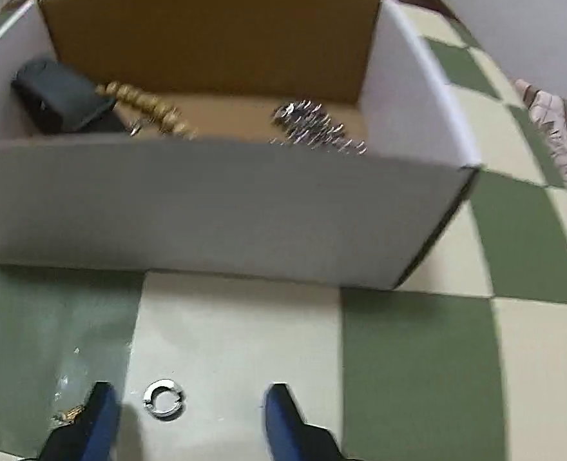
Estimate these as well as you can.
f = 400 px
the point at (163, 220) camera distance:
12.4 centimeters
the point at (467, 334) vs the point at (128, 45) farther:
the point at (128, 45)
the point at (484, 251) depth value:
18.0 centimeters
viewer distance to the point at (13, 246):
13.5 centimeters
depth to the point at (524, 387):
14.3 centimeters
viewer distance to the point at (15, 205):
11.4 centimeters
